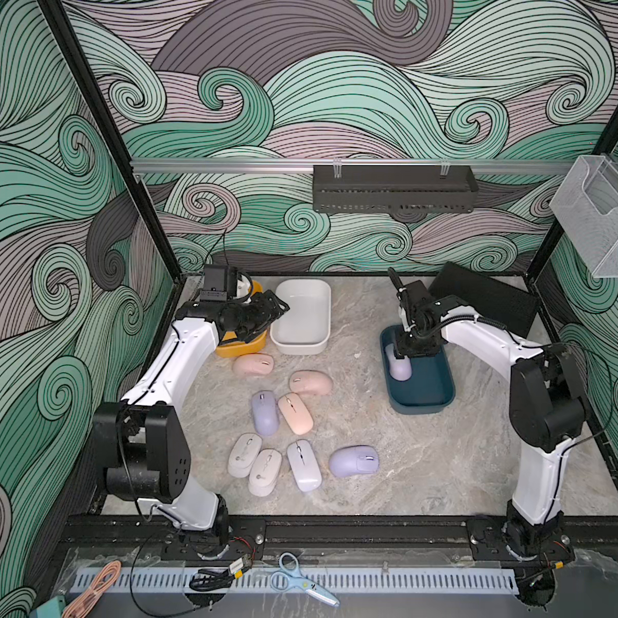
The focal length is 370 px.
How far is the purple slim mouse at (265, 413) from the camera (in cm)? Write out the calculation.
Edge pixels: (265, 391), (265, 435)
Actual size ≈ 10.5 cm
Size in pixels = 435 − 391 = 44 px
Depth = focal length × actual size / size in pixels = 370 × 10.5 / 44 = 88.3 cm
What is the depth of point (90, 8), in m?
0.726
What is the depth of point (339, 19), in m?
0.745
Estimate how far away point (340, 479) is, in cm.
82.9
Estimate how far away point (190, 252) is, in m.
1.217
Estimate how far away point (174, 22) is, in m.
0.763
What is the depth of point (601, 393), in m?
0.963
